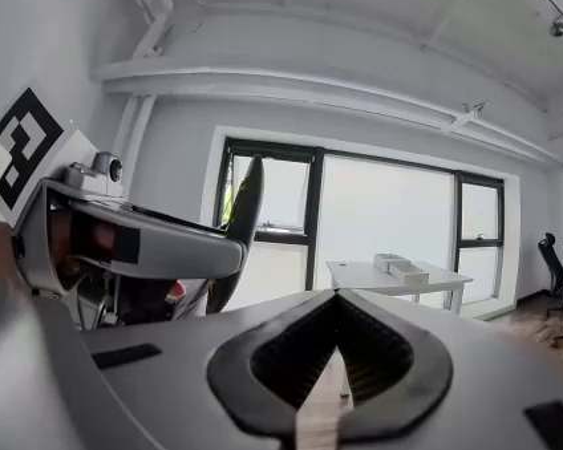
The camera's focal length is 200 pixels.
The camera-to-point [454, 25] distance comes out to 0.93m.
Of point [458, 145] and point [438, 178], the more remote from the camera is point [438, 178].
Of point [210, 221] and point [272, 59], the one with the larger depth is point [210, 221].
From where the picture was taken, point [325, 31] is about 1.36m away.
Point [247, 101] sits 1.56m from the camera.
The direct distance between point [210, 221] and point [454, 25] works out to 3.22m.
